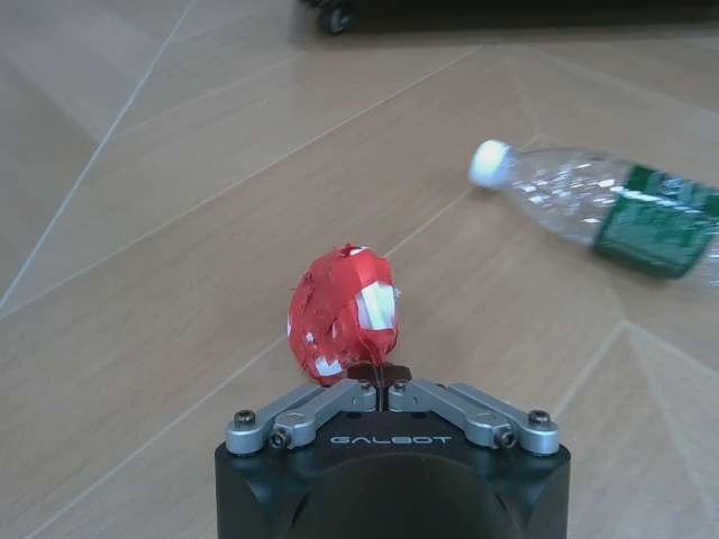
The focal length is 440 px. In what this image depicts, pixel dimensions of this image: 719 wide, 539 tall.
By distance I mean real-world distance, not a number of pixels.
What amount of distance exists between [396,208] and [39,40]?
20.98 inches

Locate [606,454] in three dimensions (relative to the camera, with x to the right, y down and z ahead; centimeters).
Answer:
(12.7, 9.1, 22.0)

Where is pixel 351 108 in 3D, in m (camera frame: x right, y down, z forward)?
(-0.004, -0.163, 0.430)

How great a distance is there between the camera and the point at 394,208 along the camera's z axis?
338mm

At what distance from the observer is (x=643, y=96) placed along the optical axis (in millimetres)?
432

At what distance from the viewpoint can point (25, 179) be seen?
0.37m

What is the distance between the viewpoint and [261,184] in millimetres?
360

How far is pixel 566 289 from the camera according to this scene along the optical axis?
0.938 feet

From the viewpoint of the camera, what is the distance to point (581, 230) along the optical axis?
289 mm

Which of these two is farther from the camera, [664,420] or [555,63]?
[555,63]

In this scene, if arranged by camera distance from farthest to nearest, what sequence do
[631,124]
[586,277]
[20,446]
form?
[631,124] → [586,277] → [20,446]

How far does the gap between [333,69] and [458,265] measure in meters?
0.30

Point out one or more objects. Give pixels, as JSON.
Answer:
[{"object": "red can", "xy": [338, 316]}]

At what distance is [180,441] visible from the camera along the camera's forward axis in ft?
0.75

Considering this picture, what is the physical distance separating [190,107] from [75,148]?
0.11 m

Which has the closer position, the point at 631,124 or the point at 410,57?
the point at 631,124

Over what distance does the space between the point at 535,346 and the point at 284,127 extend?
292 millimetres

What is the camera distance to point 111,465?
0.22m
